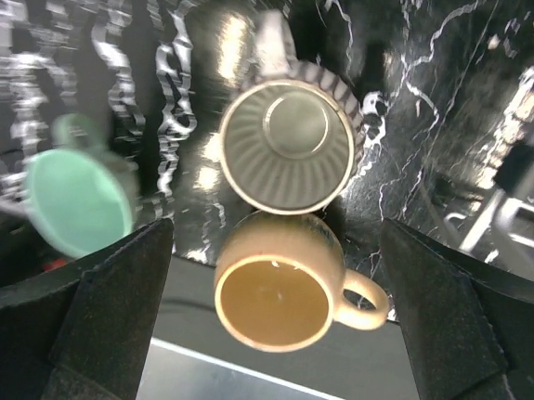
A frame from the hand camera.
Q1. How deep is the tan cup at 282,278 relative to the fingertips, in the gripper's pointing direction, in cm? Leave out the unit.
A1. 5.6

Q2. From the jaws, how far left or right is the tan cup at 282,278, in cm?
A2. right: 0.5

Q3. Tell me how much farther the gripper must advance to line up with the handle at 274,52. Give it in cm. Leave out the unit.
A3. 11.3

